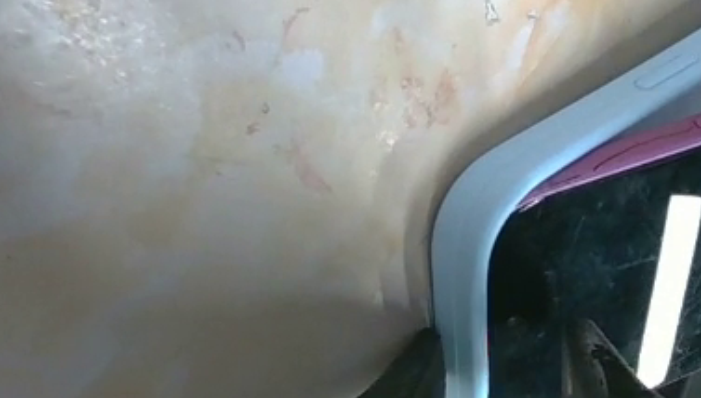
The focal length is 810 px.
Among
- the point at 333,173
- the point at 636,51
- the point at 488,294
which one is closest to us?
the point at 333,173

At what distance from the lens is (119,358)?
10.1cm

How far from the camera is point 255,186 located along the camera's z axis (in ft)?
0.344

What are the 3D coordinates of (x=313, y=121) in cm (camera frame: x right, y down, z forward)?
(-0.4, -1.0, 10.7)

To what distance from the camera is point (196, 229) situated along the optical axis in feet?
0.333

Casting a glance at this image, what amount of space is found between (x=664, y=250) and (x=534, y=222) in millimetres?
35

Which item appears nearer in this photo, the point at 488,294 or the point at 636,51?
the point at 488,294

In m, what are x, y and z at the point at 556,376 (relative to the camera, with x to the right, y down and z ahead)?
(0.042, 0.036, 0.159)

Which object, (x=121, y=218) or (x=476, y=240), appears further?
(x=476, y=240)

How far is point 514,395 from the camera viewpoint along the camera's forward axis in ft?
0.509

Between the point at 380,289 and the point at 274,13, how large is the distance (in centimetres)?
5.3

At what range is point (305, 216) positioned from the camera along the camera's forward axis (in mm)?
113

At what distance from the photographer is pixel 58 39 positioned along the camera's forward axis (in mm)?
81

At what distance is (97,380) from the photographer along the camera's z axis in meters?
0.100

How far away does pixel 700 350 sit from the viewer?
172 millimetres

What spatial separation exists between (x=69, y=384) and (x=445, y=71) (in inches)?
2.57

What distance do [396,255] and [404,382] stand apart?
2.6cm

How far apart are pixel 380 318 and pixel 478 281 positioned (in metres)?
0.018

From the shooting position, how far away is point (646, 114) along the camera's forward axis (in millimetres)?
145

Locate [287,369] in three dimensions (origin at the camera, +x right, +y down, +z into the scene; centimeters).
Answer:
(-0.9, 2.6, 12.4)

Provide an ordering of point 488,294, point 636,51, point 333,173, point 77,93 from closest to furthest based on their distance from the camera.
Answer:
1. point 77,93
2. point 333,173
3. point 488,294
4. point 636,51

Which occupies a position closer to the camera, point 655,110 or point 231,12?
point 231,12

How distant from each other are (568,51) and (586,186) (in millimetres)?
27
